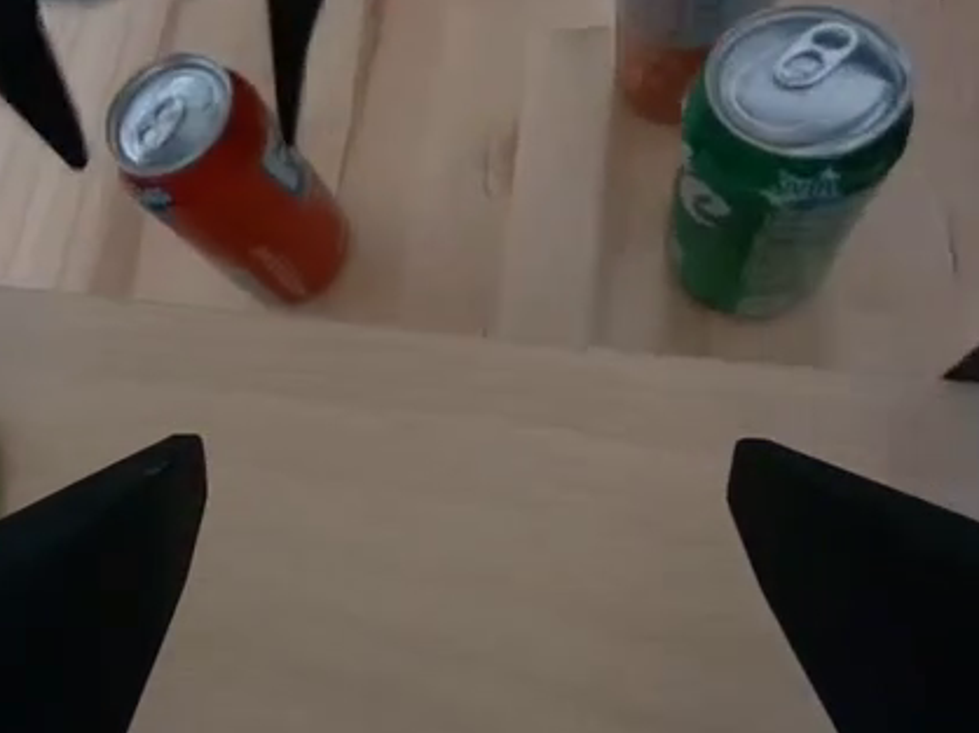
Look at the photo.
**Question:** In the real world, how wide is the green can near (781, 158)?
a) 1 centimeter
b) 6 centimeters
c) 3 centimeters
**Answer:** b) 6 centimeters

